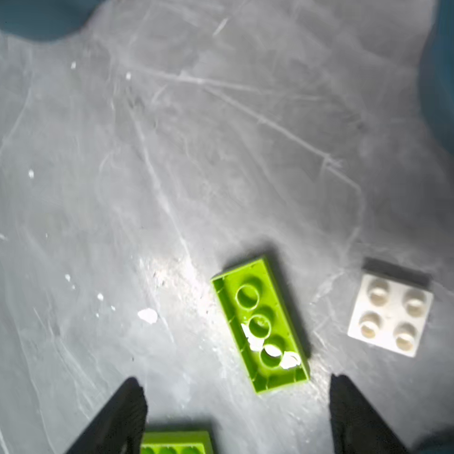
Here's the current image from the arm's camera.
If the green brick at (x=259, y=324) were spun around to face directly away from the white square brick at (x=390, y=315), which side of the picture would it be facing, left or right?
left
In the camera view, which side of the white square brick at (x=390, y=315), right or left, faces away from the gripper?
right
